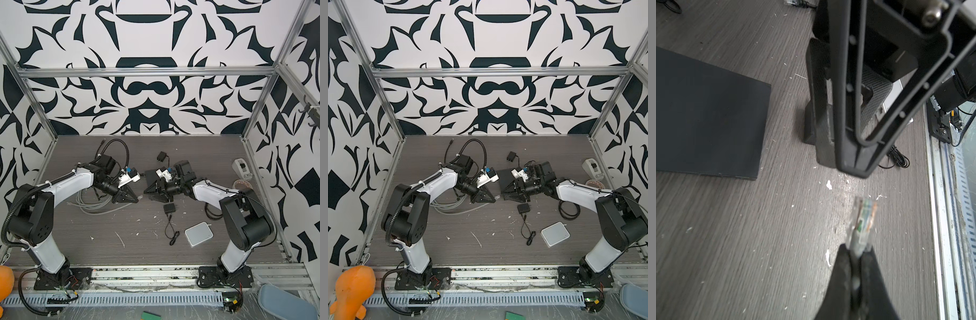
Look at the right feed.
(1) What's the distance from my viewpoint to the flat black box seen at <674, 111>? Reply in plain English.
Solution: The camera sees the flat black box seen at <674, 111> at a depth of 175 mm.
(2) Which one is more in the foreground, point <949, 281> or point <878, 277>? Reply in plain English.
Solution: Looking at point <949, 281> and point <878, 277>, what sits nearer the lens is point <878, 277>.
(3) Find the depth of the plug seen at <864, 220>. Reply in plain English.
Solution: Relative to the camera, the plug seen at <864, 220> sits at a depth of 80 mm.
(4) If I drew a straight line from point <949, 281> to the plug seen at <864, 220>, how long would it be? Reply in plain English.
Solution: The straight-line distance between point <949, 281> and the plug seen at <864, 220> is 288 mm.
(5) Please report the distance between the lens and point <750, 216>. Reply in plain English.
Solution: In this image, the depth of point <750, 216> is roughly 191 mm.
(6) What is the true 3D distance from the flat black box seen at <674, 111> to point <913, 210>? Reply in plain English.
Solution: The straight-line distance between the flat black box seen at <674, 111> and point <913, 210> is 310 mm.
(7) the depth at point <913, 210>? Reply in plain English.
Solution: Looking through the camera, point <913, 210> is about 268 mm away.
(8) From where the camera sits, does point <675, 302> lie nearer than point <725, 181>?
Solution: yes
